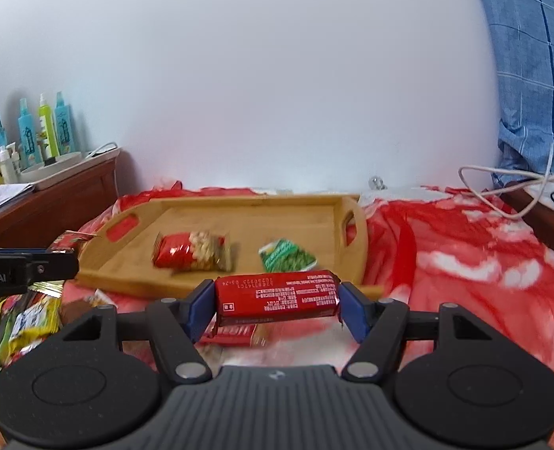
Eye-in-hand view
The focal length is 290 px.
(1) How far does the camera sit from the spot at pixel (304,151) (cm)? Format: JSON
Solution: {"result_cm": 63.3}
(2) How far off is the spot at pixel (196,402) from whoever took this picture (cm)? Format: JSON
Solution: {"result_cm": 4.7}
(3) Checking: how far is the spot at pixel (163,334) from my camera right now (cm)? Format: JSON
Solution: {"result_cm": 7.2}
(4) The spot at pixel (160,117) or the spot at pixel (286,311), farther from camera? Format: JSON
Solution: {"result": "spot at pixel (160,117)"}
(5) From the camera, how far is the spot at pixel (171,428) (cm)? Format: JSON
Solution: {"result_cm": 3.9}
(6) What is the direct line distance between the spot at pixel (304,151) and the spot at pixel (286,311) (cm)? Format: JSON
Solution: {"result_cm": 54.3}
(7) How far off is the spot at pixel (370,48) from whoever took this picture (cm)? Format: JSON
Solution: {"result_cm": 50.8}
